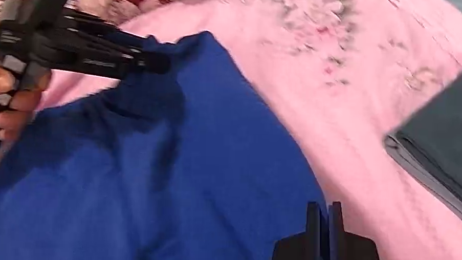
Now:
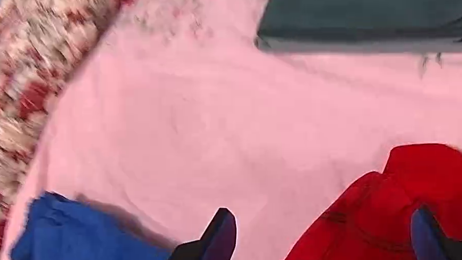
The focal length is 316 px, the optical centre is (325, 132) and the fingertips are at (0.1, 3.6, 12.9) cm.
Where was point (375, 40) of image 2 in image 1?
out of view
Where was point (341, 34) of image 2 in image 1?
out of view
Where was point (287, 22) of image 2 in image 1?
[429, 145]
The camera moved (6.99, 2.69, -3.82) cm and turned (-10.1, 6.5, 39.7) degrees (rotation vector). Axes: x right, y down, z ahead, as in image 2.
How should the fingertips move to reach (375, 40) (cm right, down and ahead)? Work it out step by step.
Match in image 1: out of view, so can't triangulate
Estimated depth: about 27.8 cm
Right of the camera: about 4.6 cm
Down from the camera: about -8.4 cm
Offset = (right, down, depth) - fingertips = (4.6, -8.4, 27.8) - (0.1, 3.6, 12.9) = (4.5, -12.0, 14.9) cm
Would the fingertips close on that exact spot? no
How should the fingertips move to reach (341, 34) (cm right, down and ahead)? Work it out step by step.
Match in image 1: out of view, so can't triangulate
Estimated depth: about 28.1 cm
Right of the camera: about 1.4 cm
Down from the camera: about -9.1 cm
Offset = (right, down, depth) - fingertips = (1.4, -9.1, 28.1) - (0.1, 3.6, 12.9) = (1.3, -12.7, 15.2) cm
Would the fingertips close on that exact spot? no
